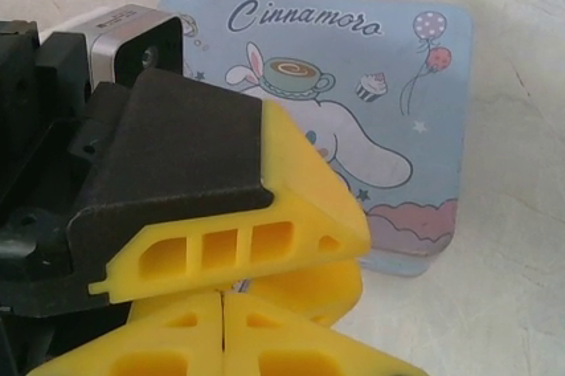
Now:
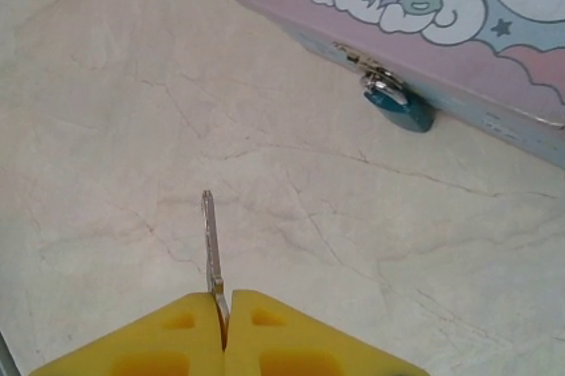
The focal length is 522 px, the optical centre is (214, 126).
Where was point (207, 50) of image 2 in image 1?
hidden
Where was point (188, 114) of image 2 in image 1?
hidden
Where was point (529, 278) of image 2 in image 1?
out of view
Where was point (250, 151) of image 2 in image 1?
hidden
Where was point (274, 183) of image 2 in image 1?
hidden
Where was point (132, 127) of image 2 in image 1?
hidden
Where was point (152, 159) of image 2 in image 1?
hidden
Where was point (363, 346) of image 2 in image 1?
on the gripper
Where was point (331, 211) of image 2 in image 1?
out of view
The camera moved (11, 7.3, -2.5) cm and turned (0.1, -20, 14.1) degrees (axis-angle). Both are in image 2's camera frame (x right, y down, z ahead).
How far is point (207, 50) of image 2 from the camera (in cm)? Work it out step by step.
Same point in image 1: hidden, so can't triangulate
Depth by eye ≈ 35.5 cm
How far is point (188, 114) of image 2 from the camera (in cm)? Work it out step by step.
Same point in image 1: hidden, so can't triangulate
Depth by eye ≈ 34.7 cm
